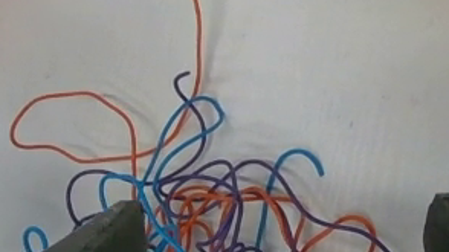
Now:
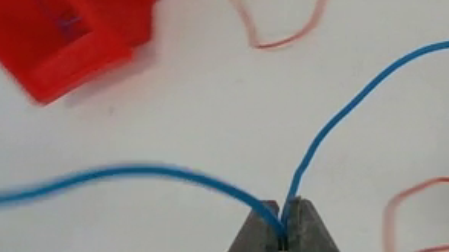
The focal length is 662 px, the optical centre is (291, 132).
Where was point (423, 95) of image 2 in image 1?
[243, 90]
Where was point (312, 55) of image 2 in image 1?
[129, 48]
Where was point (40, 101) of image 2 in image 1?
out of view
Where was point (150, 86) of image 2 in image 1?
out of view
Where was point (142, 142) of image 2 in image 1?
out of view
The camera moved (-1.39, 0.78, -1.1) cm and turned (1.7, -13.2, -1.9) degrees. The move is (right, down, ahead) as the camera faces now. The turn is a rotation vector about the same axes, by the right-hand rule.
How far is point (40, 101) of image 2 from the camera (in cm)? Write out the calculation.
In image 1: out of view, so can't triangulate
Estimated depth ≈ 49.8 cm
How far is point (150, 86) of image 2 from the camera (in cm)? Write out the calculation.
In image 1: out of view, so can't triangulate
Estimated depth ≈ 45.8 cm
